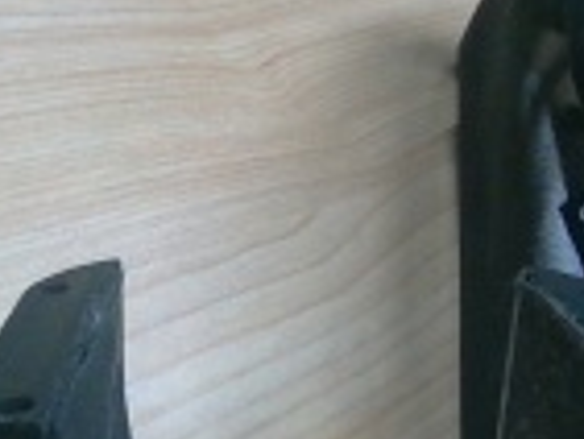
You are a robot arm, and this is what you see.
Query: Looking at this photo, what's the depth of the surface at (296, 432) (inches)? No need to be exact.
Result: 7 in
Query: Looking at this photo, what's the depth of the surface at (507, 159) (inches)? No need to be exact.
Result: 8 in
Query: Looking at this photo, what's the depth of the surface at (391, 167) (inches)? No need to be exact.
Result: 10 in
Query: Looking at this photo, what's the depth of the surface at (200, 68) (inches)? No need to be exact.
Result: 10 in
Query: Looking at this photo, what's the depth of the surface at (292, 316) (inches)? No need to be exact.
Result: 8 in
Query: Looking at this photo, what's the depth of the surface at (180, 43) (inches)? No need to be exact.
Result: 10 in
